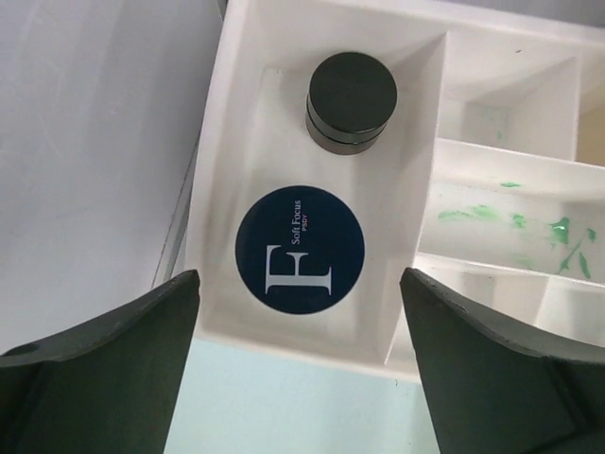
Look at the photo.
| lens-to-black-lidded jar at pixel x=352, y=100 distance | 186 millimetres |
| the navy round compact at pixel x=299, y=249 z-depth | 179 millimetres |
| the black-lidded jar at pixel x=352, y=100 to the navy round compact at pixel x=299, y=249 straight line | 79 millimetres |
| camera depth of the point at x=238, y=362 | 395 millimetres |
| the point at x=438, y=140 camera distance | 165 millimetres |
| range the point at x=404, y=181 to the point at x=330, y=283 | 68 millimetres |
